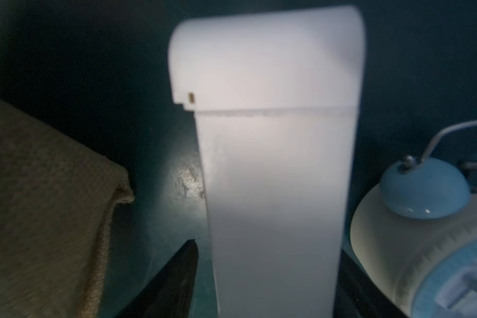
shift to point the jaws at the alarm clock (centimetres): right: 8.5; up: 1.9
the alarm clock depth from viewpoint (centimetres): 8.6
